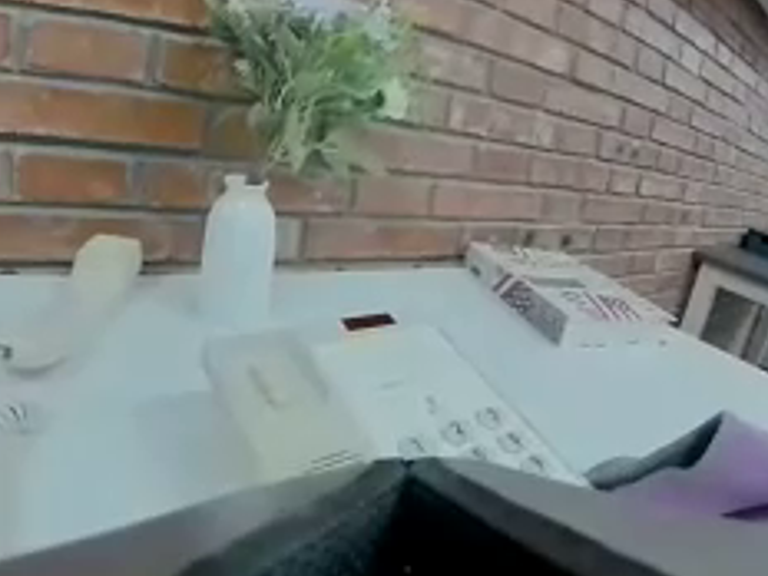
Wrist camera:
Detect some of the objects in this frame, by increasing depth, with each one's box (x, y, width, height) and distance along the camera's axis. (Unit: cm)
1. white box: [205, 324, 378, 159], 24.5 cm
2. white vase: [199, 175, 76, 153], 39.9 cm
3. white box: [467, 242, 208, 106], 53.5 cm

